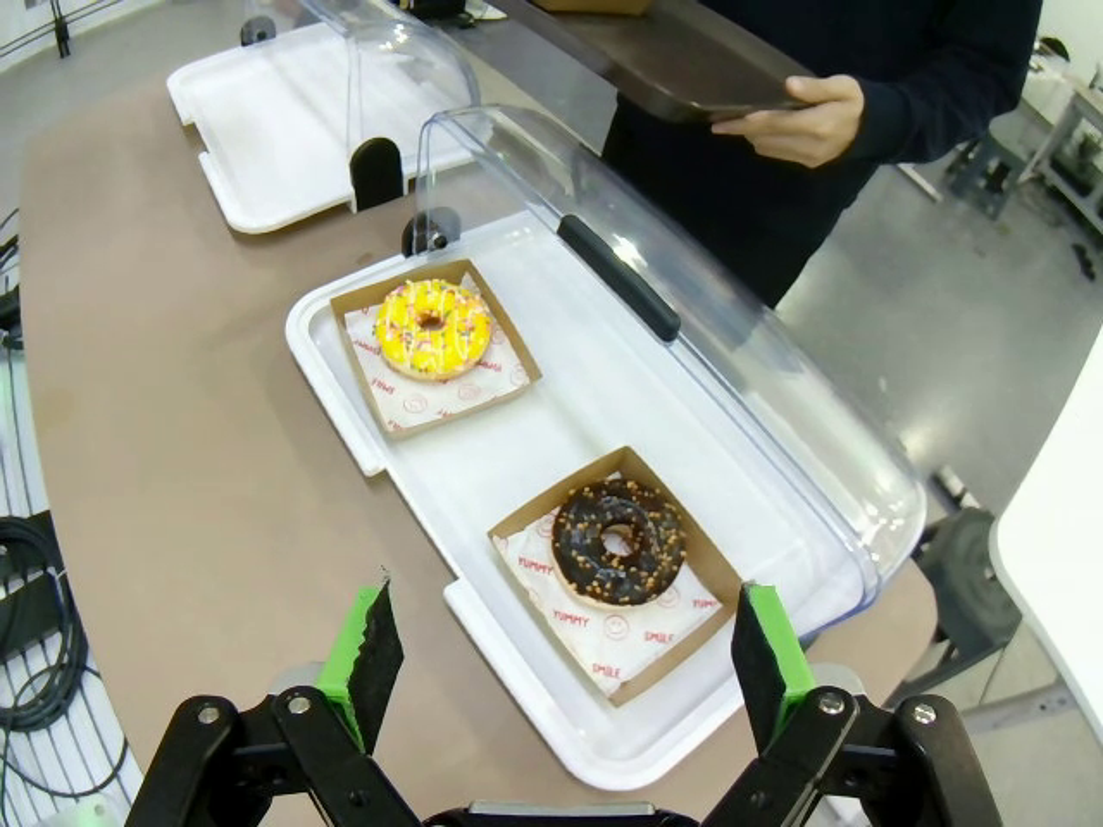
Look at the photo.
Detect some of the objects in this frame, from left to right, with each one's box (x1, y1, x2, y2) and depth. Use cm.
- black coiled cable: [0, 517, 88, 732], 48.3 cm
- white tray: [167, 24, 453, 234], 66.4 cm
- white tray: [286, 214, 862, 789], 52.2 cm
- brown cardboard box: [331, 258, 541, 439], 50.9 cm
- yellow donut: [376, 279, 493, 381], 49.2 cm
- clear plastic lid: [412, 107, 925, 617], 30.2 cm
- brown cardboard box: [488, 446, 743, 706], 42.9 cm
- chocolate donut: [553, 479, 686, 606], 42.5 cm

